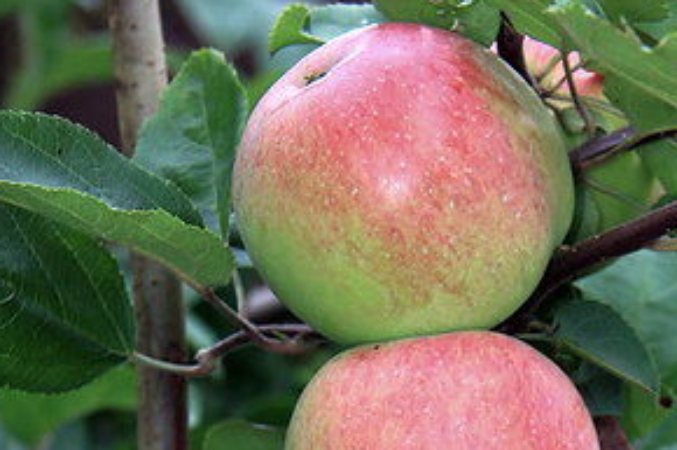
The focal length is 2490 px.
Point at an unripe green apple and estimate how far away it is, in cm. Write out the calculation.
Pixel: (400, 185)
Opposite edges: (232, 192), (570, 180)
Size in pixels = √((570 - 232)² + (192 - 180)²) = 338 px
True size ≈ 7.4 cm
Depth = focal length · true size / size in pixels = 2490 · 7.4 / 338 = 54.5 cm
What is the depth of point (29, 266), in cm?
60.9
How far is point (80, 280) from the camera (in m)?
0.618
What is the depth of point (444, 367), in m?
0.549
